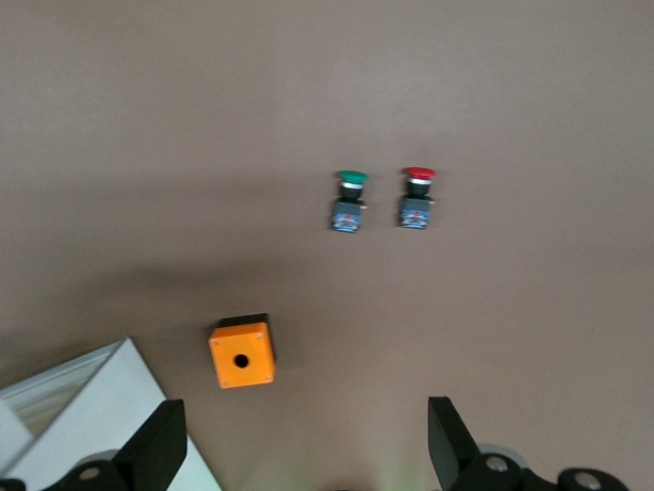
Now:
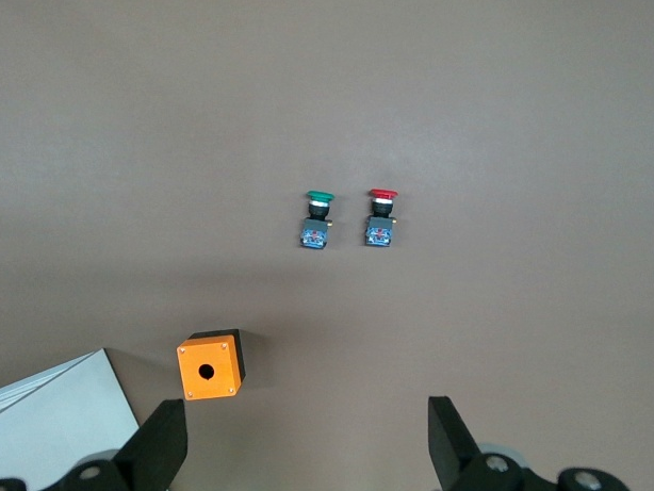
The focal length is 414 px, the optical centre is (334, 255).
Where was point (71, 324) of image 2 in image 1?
[93, 314]
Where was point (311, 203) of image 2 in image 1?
[343, 185]
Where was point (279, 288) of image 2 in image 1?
[309, 272]
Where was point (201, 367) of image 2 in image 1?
[236, 357]
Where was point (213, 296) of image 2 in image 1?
[240, 282]
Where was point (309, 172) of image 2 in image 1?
[340, 149]
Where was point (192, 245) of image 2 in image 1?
[215, 230]
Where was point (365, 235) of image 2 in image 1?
[400, 217]
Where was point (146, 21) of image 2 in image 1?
out of view
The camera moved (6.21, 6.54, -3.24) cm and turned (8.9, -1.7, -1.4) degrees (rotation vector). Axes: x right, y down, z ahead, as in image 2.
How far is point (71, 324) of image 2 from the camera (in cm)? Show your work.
Match in image 1: (93, 314)
Lens distortion: small
Without the rotation = (93, 314) rotated by (-8.9, 1.7, 1.4) degrees = (99, 374)
Parallax in y = 374 − 324 = 50 px
Pixels from centre = 374 − 255 = 119 px
Depth = (focal length × move down − pixels from centre × move ahead) ÷ parallax = (414 × 6.54 − 119 × (-3.24)) ÷ 50 = (2707.56 − (-385.56)) ÷ 50 = 3093.12 ÷ 50 = 61.9 cm
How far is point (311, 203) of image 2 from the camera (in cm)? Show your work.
Match in image 1: (343, 185)
Lens distortion: small
Without the rotation = (343, 185) rotated by (-8.9, 1.7, 1.4) degrees = (356, 250)
Parallax in y = 250 − 203 = 47 px
Pixels from centre = 250 − 255 = -5 px
Depth = (focal length × move down − pixels from centre × move ahead) ÷ parallax = (414 × 6.54 − (-5) × (-3.24)) ÷ 47 = (2707.56 − 16.2) ÷ 47 = 2691.36 ÷ 47 = 57.3 cm
